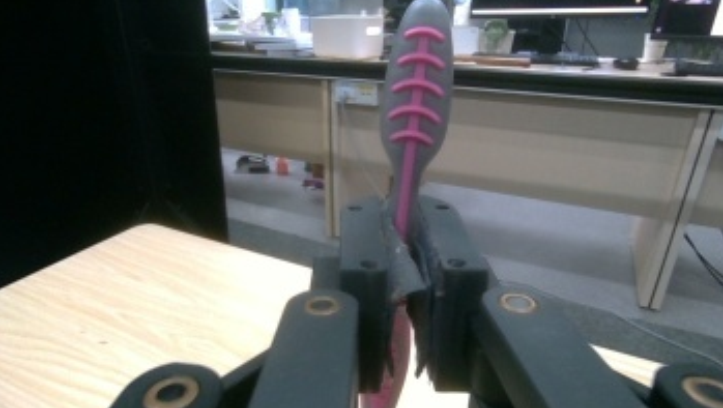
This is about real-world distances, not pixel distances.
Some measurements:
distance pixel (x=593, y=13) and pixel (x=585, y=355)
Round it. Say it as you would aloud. one hundred eighty-five centimetres
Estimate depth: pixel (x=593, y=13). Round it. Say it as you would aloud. one hundred fifty-eight centimetres
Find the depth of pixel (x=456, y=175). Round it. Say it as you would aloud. one hundred sixty-three centimetres
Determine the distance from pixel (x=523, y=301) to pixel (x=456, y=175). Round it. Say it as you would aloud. one hundred fifty-nine centimetres
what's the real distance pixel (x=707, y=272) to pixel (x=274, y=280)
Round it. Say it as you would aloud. one hundred eighty-nine centimetres
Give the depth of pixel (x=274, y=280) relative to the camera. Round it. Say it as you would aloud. fifty-two centimetres
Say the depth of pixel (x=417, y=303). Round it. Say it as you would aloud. eight centimetres
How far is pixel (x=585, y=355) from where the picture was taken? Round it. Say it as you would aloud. six centimetres
